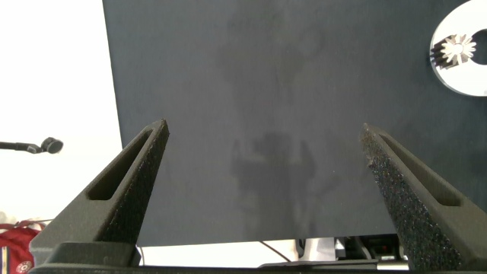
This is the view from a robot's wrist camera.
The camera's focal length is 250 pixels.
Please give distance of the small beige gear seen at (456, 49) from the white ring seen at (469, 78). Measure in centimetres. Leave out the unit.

5.1

